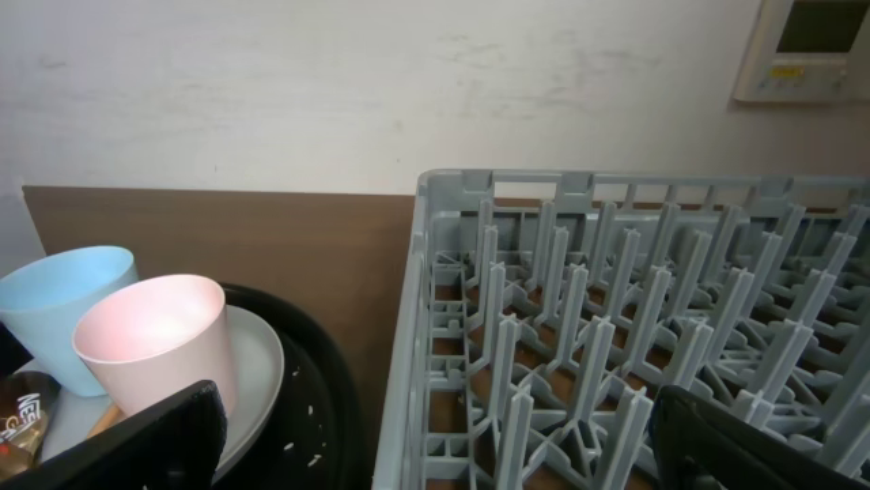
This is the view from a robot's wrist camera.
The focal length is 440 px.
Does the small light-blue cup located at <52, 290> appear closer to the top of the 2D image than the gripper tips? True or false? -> true
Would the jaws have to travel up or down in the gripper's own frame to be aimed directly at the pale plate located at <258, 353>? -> down
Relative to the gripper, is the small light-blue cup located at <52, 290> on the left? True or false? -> true
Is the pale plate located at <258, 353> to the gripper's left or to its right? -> left
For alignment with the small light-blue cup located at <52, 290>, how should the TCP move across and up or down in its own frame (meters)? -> left: 0.265 meters / down: 0.084 meters
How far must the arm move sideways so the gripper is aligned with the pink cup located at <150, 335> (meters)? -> left: 0.182 meters
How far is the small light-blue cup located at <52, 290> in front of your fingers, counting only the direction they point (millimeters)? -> 189 millimeters
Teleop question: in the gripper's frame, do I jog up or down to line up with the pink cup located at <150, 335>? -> down
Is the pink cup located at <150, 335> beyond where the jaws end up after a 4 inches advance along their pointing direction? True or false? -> true
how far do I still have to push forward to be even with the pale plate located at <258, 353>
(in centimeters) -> 19.6 centimeters
